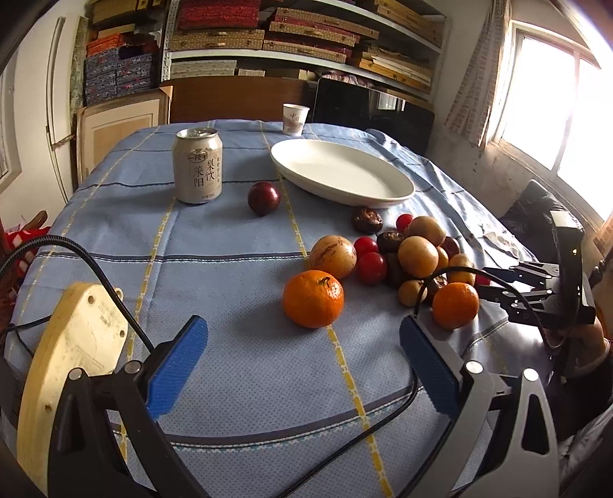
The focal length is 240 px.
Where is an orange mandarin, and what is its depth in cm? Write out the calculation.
Position in the image: (313, 299)
Opposite edges: (282, 299), (344, 299)
Apparent size = 344 - 282 = 62 px
Actual size ≈ 4.6 cm
Depth = focal length × actual size / apparent size = 240 × 4.6 / 62 = 17.8 cm
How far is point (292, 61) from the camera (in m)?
1.10
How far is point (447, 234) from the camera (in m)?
0.35
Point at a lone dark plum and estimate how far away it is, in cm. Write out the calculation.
Position in the image: (263, 198)
Opposite edges: (250, 208), (275, 189)
Apparent size = √((275 - 250)² + (208 - 189)²) = 31 px
Actual size ≈ 3.8 cm
Depth = focal length × actual size / apparent size = 240 × 3.8 / 31 = 29.4 cm
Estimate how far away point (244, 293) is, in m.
0.20
